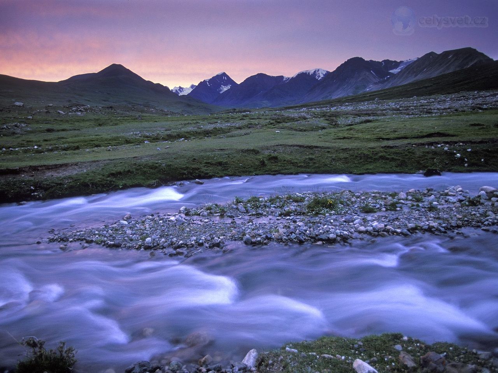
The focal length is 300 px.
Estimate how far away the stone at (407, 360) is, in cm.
513.3
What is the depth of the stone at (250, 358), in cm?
583.2
